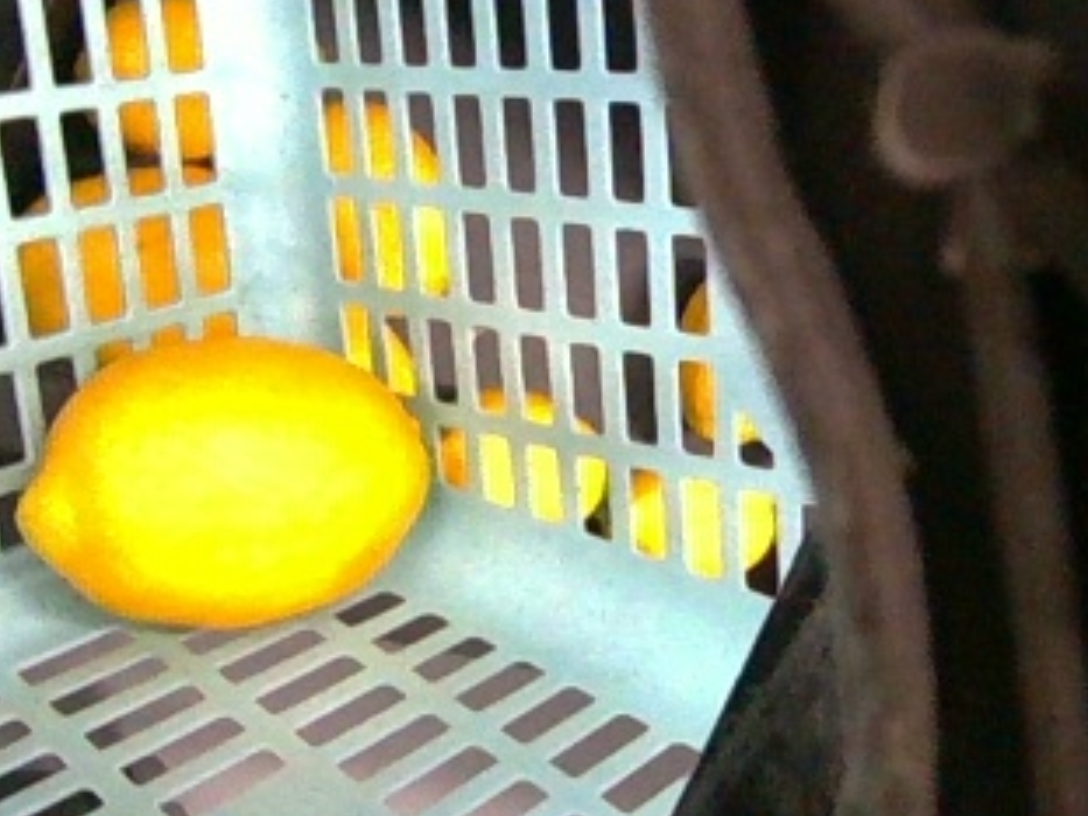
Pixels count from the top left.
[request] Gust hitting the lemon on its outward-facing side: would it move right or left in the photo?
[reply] right
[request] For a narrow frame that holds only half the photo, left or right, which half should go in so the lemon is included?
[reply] left
